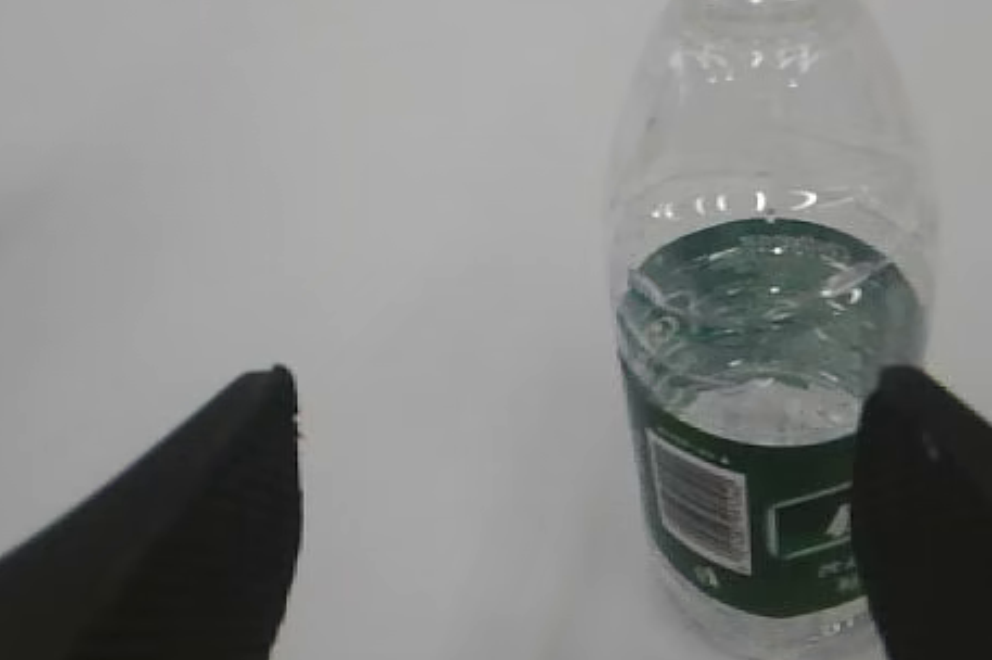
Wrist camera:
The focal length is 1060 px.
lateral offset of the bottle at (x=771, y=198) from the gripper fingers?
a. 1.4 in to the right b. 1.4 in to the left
a. 1.4 in to the right
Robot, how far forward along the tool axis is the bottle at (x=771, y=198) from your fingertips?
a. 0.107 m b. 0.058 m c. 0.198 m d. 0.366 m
b. 0.058 m
